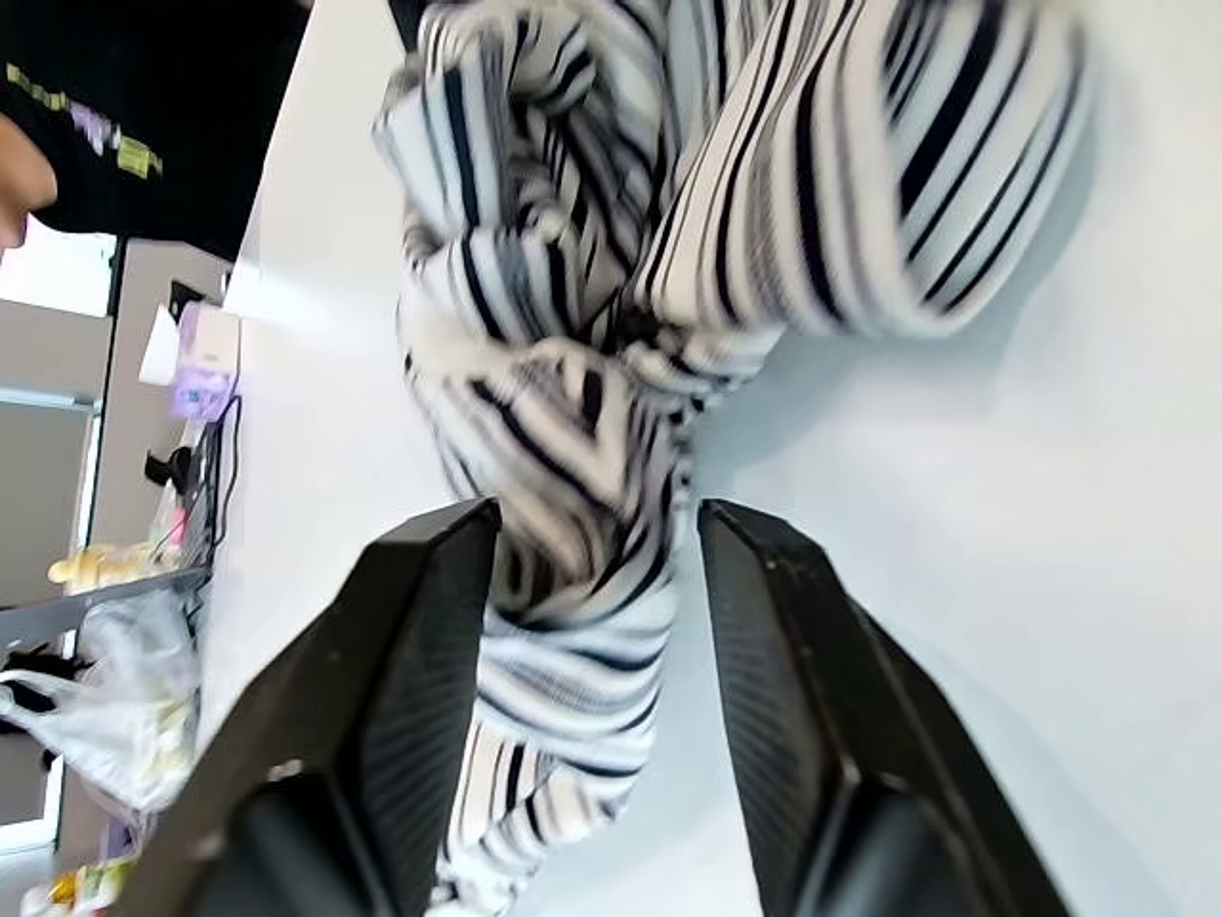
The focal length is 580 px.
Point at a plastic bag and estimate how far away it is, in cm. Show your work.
Location: (121, 725)
Edge pixels: (99, 606), (99, 788)
Size in pixels = 788 - 606 = 182 px
True size ≈ 21.5 cm
Distance = focal length · true size / size in pixels = 580 · 21.5 / 182 = 68.5 cm
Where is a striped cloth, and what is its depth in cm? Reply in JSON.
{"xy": [652, 186], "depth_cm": 13.8}
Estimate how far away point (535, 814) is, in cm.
13.3
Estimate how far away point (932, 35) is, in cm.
8.4
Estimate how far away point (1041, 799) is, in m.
0.091
